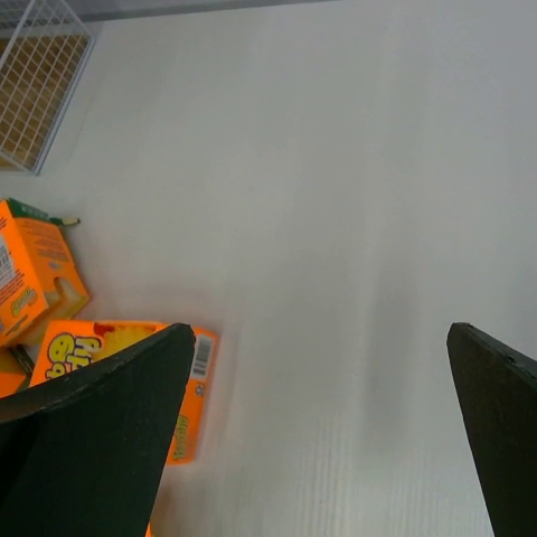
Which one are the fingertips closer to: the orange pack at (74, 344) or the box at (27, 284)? The orange pack.
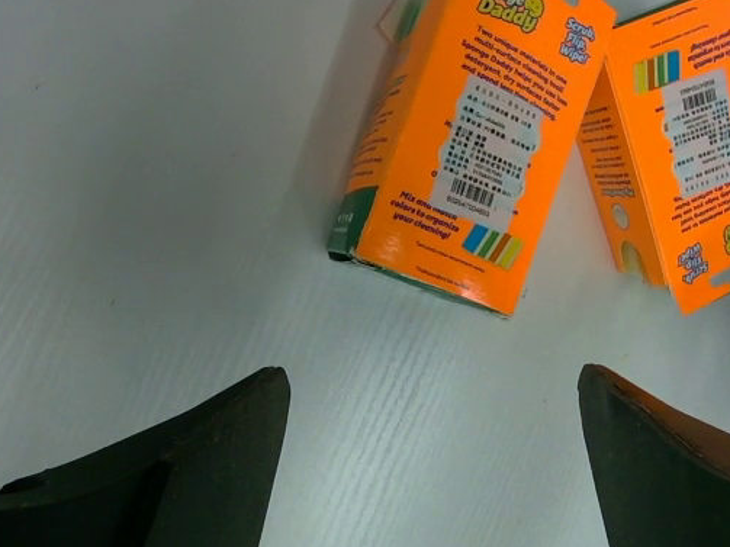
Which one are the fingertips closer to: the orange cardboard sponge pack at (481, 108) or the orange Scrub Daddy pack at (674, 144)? The orange cardboard sponge pack.
